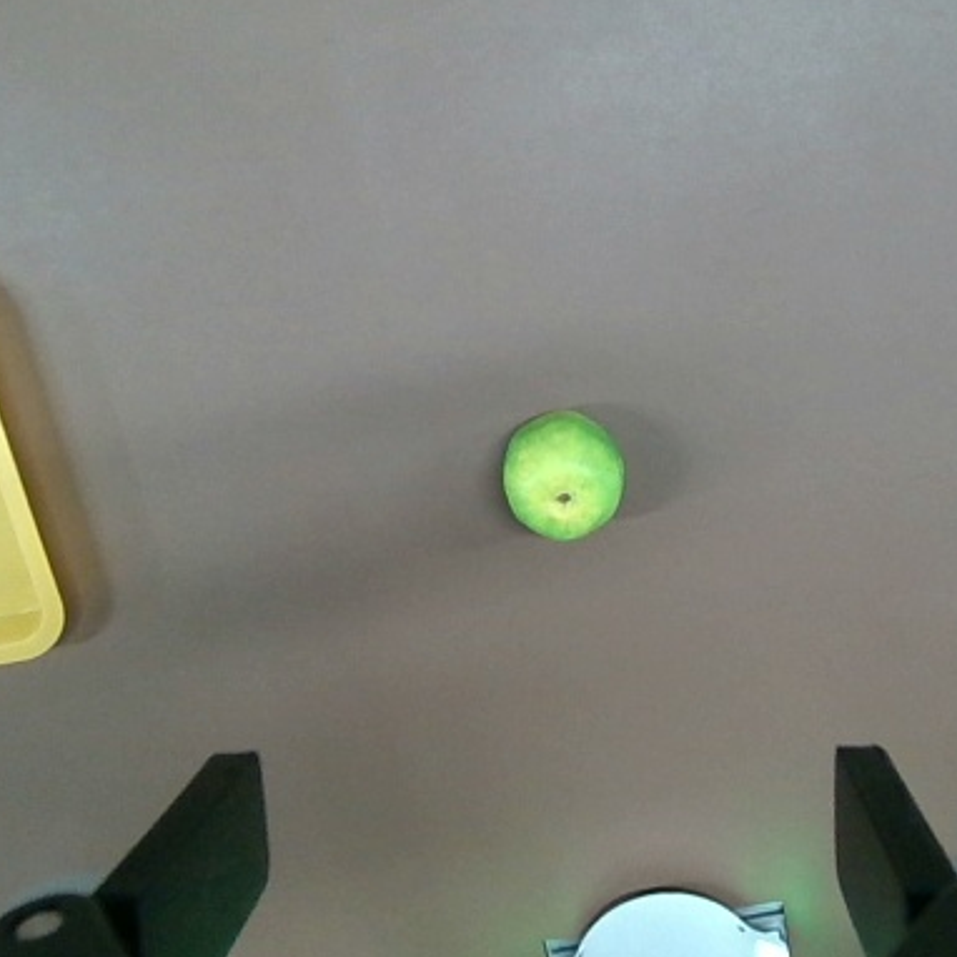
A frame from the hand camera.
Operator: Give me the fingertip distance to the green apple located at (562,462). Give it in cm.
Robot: 43.1 cm
